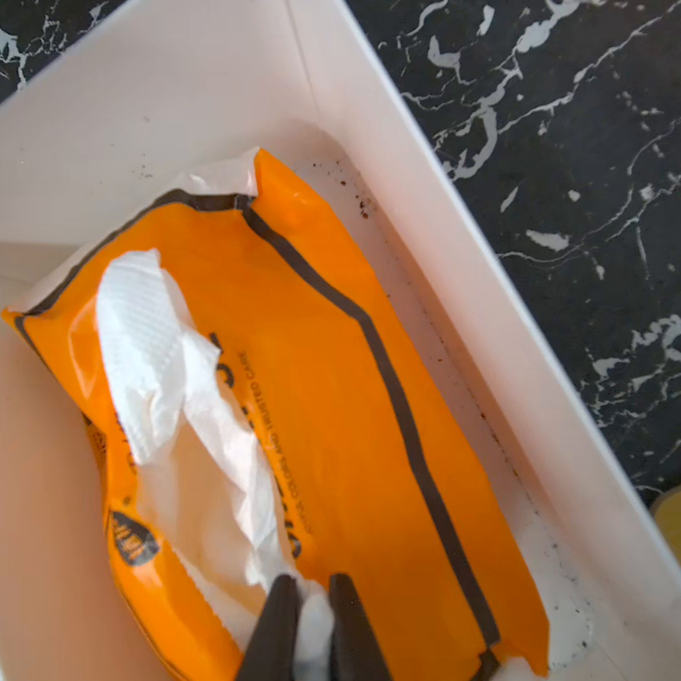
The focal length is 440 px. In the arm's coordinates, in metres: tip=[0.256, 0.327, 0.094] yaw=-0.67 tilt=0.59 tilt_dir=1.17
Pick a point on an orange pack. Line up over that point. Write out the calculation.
Orange pack: pixel (316, 357)
Where the gripper would land: (317, 595)
Error right in the image ≈ -0.002 m
Error up in the image ≈ 0.049 m
Image right, in the arm's axes = (cos(yaw), sin(yaw)) = (cos(-0.67), sin(-0.67)) = (0.784, -0.621)
Image up, in the arm's axes = (-sin(yaw), cos(yaw)) = (0.621, 0.784)
Move = error right · image right + error up · image up = -0.002 · (0.784, -0.621) + 0.049 · (0.621, 0.784) = (0.029, 0.040) m
New position = tip + move = (0.256, 0.327) + (0.029, 0.040) = (0.285, 0.367) m
Distance to move = √(0.029² + 0.040²) = 0.049 m
Lined up to begin with (within 0.02 m)? 0.049 ≥ 0.02, so no
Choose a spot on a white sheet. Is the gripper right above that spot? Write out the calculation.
White sheet: pixel (175, 369)
Where the gripper would land: (317, 595)
Error right in the image ≈ -0.027 m
Error up in the image ≈ 0.045 m
Image right, in the arm's axes = (cos(yaw), sin(yaw)) = (cos(-0.67), sin(-0.67)) = (0.784, -0.621)
Image up, in the arm's axes = (-sin(yaw), cos(yaw)) = (0.621, 0.784)
Move = error right · image right + error up · image up = -0.027 · (0.784, -0.621) + 0.045 · (0.621, 0.784) = (0.007, 0.052) m
New position = tip + move = (0.256, 0.327) + (0.007, 0.052) = (0.263, 0.379) m
Distance to move = √(0.007² + 0.052²) = 0.052 m
Lined up (within 0.02 m)? 0.052 ≥ 0.02, so no
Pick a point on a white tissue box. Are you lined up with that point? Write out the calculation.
White tissue box: pixel (114, 120)
Where the gripper would land: (317, 595)
Error right in the image ≈ -0.066 m
Error up in the image ≈ 0.117 m
Image right, in the arm's axes = (cos(yaw), sin(yaw)) = (cos(-0.67), sin(-0.67)) = (0.784, -0.621)
Image up, in the arm's axes = (-sin(yaw), cos(yaw)) = (0.621, 0.784)
Move = error right · image right + error up · image up = -0.066 · (0.784, -0.621) + 0.117 · (0.621, 0.784) = (0.021, 0.133) m
New position = tip + move = (0.256, 0.327) + (0.021, 0.133) = (0.277, 0.460) m
Distance to move = √(0.021² + 0.133²) = 0.135 m
Lined up (within 0.02 m)? 0.135 ≥ 0.02, so no
